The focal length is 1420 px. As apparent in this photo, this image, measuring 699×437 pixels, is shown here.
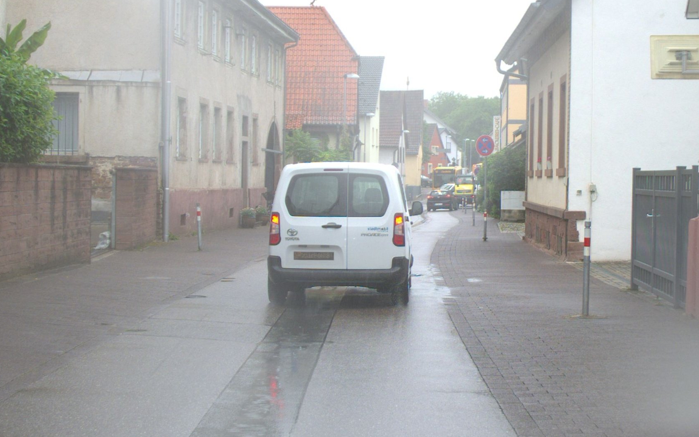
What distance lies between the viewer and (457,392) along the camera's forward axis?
10408 mm

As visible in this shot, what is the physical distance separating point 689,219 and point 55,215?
9.11 m

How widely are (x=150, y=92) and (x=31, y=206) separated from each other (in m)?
14.5

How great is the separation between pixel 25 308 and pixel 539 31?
18791 mm

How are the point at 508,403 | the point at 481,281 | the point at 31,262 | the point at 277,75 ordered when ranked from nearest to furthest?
the point at 508,403
the point at 31,262
the point at 481,281
the point at 277,75

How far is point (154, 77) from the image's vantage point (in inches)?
1324

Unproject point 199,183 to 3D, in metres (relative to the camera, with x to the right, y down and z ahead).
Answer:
(-3.87, -0.89, 36.63)

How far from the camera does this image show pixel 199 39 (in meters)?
36.7

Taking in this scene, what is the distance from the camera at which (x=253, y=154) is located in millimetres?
44693

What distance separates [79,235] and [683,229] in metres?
9.62

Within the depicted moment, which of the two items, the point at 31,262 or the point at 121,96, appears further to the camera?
the point at 121,96

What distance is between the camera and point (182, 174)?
33419 mm

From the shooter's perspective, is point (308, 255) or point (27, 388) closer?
point (27, 388)

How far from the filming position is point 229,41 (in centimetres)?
4123

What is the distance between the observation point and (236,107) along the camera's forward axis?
4152 cm

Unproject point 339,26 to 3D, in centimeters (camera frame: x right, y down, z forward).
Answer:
(-45, -920, 6829)

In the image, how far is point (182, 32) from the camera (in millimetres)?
33158

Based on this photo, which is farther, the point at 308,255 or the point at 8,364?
the point at 308,255

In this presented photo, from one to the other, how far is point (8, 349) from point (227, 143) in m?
29.3

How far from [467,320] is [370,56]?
51.6 metres

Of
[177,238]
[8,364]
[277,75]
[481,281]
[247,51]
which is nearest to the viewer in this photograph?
[8,364]

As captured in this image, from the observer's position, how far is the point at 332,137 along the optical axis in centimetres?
6483

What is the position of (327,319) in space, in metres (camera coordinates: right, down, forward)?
(-0.27, 1.21, 17.17)
